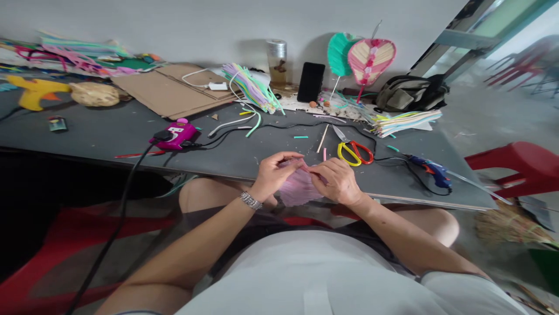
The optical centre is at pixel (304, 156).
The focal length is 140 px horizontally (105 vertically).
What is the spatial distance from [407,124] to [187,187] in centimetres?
70.6

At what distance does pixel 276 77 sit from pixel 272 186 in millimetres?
565

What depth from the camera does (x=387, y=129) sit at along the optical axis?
0.472 m

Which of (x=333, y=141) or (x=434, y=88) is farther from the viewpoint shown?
(x=434, y=88)

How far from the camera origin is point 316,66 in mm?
497

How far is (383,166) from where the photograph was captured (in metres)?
0.412

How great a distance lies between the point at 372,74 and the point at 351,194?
56.3cm

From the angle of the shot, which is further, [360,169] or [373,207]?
[360,169]

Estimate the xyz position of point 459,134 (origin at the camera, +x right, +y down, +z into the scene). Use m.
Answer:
(1.870, -0.350, 1.712)

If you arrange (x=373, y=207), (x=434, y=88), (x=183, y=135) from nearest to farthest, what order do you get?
(x=373, y=207)
(x=183, y=135)
(x=434, y=88)

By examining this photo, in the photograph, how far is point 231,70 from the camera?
0.526 metres

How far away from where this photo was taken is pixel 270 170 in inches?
11.03

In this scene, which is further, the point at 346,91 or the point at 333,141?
the point at 346,91

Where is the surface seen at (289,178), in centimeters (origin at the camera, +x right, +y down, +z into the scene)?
(-3.3, 6.5, 32.2)

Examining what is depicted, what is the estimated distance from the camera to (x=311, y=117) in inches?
20.13

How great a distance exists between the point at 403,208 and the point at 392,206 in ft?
0.110

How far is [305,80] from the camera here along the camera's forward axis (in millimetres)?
514

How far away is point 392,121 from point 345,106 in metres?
0.195

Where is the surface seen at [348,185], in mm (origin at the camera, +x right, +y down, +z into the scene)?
(82, 71, 261)

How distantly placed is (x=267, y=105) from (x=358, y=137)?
0.338 meters

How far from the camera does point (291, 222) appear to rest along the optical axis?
469mm

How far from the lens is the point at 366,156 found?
1.367ft

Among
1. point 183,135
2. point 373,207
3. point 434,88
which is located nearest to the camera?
point 373,207
